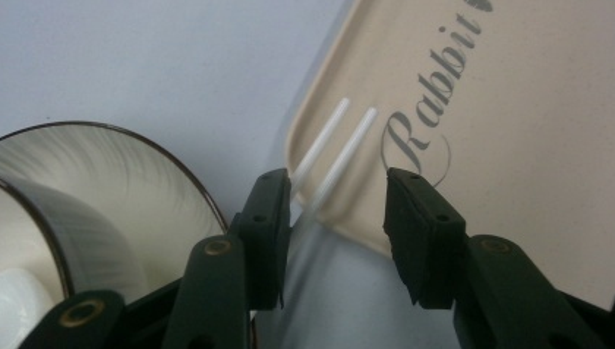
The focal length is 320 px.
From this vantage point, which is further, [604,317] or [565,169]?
[565,169]

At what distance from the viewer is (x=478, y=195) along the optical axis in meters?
0.133

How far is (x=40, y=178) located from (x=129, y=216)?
48 mm

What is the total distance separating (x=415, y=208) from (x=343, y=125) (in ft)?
0.253

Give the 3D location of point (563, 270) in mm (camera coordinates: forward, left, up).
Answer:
(123, -100, -38)

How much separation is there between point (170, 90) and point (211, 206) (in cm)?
8.8

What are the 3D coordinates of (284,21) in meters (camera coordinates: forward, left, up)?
(0.170, 0.012, 0.082)

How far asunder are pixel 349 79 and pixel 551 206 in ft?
0.333

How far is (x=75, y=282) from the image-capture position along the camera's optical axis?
0.257 feet

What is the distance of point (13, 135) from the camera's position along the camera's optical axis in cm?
14.1

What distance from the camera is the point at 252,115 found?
16.3 centimetres

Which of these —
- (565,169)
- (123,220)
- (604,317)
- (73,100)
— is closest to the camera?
(604,317)

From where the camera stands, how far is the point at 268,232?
73 millimetres

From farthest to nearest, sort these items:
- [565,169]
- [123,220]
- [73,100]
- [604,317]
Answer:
[73,100]
[123,220]
[565,169]
[604,317]

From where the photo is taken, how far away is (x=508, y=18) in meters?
0.146

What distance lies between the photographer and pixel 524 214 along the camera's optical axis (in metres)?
0.129

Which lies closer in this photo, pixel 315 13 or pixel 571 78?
pixel 571 78

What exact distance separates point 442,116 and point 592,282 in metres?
0.085

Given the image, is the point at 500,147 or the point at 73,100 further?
the point at 73,100

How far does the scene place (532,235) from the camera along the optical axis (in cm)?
12.7

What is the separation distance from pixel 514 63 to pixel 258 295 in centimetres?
14.7

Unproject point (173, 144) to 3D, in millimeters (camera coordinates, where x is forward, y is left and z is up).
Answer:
(167, 70, 16)

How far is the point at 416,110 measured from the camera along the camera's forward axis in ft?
0.473
